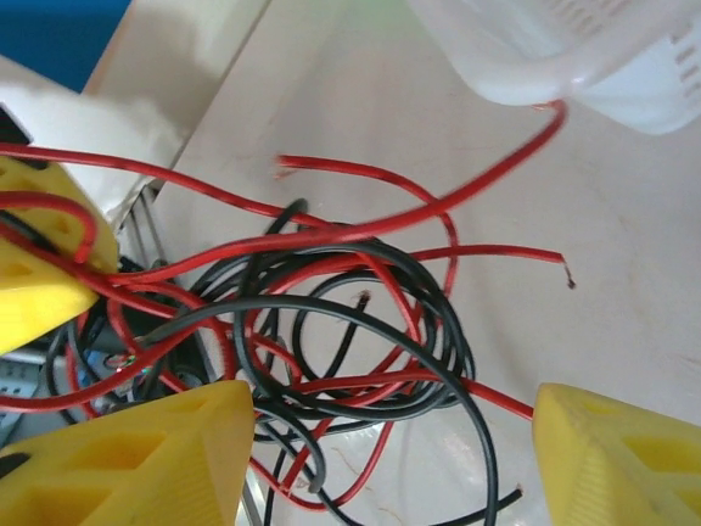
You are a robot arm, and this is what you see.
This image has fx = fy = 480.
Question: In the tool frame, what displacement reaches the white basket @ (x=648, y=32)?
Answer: Right 0.060 m, up 0.064 m, forward 0.054 m

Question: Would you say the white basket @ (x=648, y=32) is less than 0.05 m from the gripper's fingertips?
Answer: No

